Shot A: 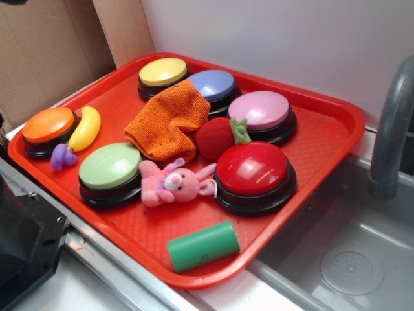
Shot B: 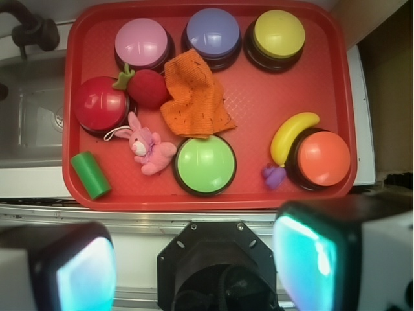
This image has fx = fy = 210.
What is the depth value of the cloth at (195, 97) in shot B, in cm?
25.4 centimeters.
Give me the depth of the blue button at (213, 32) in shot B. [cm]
26.8 centimeters.
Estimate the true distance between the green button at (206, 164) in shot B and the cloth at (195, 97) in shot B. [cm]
8.1 centimeters.
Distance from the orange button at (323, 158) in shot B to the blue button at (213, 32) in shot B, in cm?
21.2 centimeters.
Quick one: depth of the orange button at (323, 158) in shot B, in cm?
25.9 centimeters.
